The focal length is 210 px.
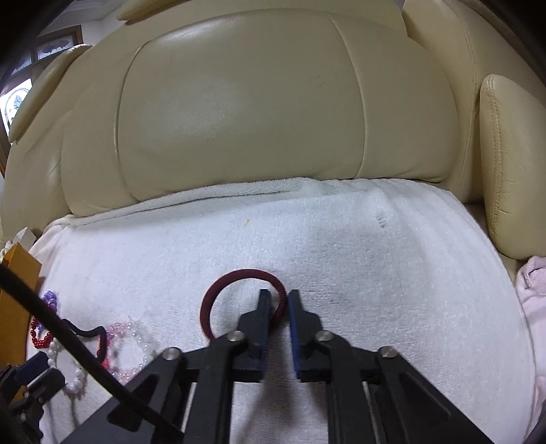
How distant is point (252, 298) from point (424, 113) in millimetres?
291

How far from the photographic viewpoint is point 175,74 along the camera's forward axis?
15.6cm

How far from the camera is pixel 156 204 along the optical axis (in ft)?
0.692

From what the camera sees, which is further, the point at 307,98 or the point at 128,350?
the point at 307,98

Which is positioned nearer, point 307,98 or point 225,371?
point 225,371

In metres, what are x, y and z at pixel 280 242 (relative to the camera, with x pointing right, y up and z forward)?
(0.003, -0.002, 0.163)

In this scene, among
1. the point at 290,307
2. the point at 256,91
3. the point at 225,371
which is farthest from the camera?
the point at 256,91

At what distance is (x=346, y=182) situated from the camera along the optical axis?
21.1 cm

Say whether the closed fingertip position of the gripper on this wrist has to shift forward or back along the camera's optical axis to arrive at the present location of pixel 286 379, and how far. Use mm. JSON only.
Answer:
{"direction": "back", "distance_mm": 30}

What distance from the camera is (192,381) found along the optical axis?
6.7cm

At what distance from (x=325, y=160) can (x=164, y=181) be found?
6.91 inches

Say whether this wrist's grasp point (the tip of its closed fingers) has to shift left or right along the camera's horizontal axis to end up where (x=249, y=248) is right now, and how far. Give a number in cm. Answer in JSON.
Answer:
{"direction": "left", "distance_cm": 2.2}

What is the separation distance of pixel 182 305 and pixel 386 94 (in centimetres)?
28.6

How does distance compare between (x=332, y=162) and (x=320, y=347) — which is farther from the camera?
(x=332, y=162)

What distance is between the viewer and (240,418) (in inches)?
3.35

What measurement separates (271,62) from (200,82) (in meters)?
0.076

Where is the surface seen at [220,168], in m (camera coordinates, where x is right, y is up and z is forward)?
(-0.057, 0.073, 0.200)

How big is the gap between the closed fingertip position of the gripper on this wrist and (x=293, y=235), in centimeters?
5.6

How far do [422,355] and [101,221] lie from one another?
375 millimetres

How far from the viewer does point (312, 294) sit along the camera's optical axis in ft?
0.432

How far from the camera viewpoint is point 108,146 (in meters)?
0.180

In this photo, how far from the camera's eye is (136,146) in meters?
0.181

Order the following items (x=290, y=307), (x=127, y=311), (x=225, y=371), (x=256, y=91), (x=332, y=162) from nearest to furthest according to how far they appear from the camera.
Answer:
(x=225, y=371)
(x=290, y=307)
(x=127, y=311)
(x=256, y=91)
(x=332, y=162)

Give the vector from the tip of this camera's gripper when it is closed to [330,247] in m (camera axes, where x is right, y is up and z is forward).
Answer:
(0.040, 0.031, 0.026)

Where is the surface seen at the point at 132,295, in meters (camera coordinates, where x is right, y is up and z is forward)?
(-0.119, -0.045, 0.140)

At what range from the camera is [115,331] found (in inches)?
4.57

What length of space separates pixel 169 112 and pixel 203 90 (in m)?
0.043
